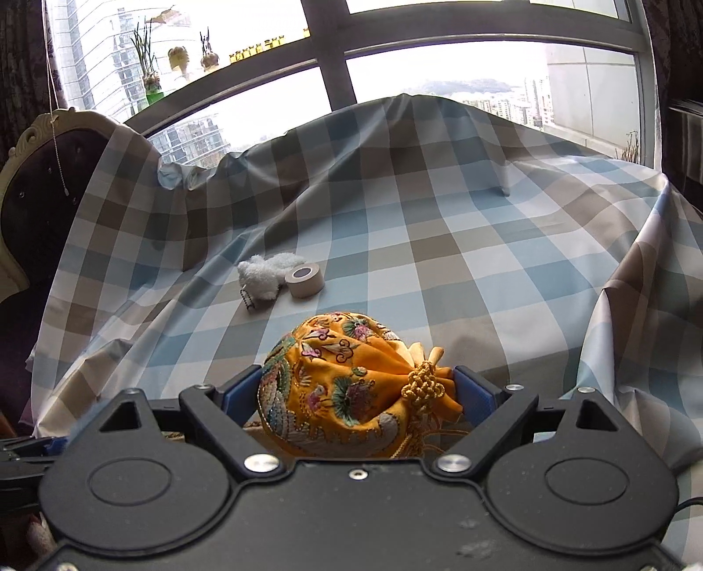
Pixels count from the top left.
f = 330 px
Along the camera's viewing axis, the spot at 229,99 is 80.2 cm out.
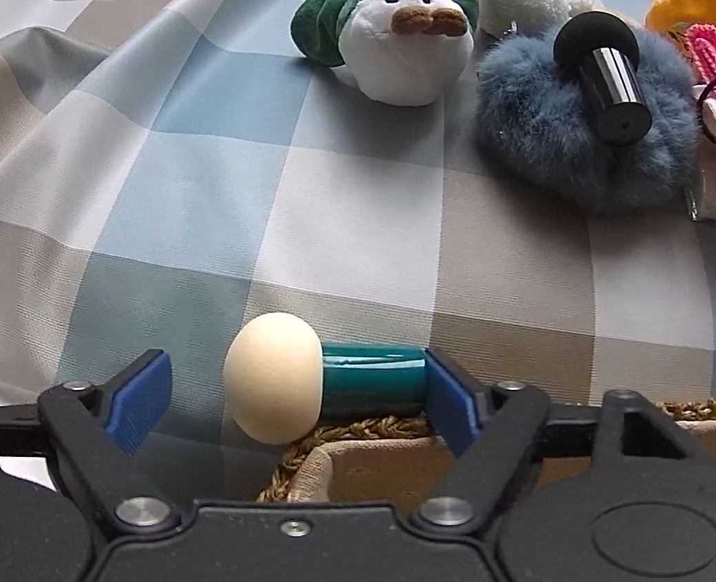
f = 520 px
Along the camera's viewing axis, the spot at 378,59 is 18.2 cm out.
